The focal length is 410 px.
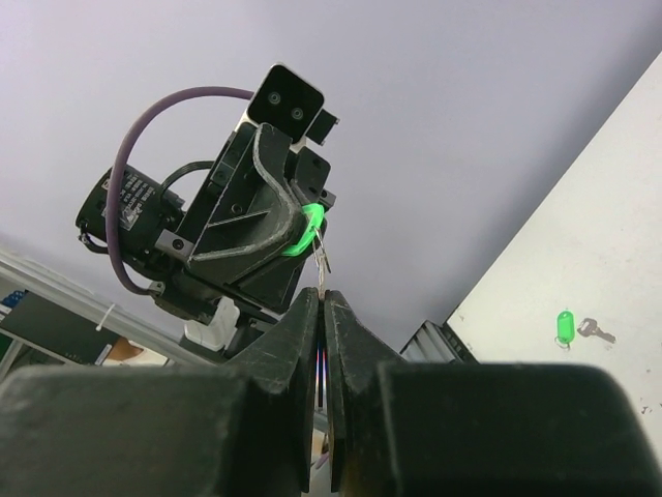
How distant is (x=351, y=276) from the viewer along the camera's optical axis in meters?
0.788

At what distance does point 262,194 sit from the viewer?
220 mm

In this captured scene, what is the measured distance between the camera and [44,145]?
0.667 m

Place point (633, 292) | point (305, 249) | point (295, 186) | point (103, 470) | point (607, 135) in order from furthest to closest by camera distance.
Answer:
point (607, 135) > point (633, 292) > point (295, 186) > point (305, 249) > point (103, 470)

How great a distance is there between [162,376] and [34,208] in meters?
0.830

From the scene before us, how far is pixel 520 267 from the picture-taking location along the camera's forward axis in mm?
685

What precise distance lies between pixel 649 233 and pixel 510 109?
315mm

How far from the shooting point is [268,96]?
26.7 cm

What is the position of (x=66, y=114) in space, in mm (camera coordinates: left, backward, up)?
(427, -656, 216)

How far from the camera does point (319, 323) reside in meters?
0.123

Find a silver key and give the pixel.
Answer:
(323, 261)

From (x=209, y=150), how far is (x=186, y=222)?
510 mm

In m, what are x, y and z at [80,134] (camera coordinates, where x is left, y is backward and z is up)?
(0.411, -0.666, 0.187)

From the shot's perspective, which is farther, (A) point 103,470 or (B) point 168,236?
(B) point 168,236

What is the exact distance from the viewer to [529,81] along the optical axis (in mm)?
703

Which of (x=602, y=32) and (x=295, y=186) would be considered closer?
(x=295, y=186)

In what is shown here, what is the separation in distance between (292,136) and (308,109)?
0.070 feet

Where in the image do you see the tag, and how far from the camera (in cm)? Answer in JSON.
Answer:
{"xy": [306, 231], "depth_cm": 15.3}

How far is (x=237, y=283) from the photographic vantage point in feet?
0.661
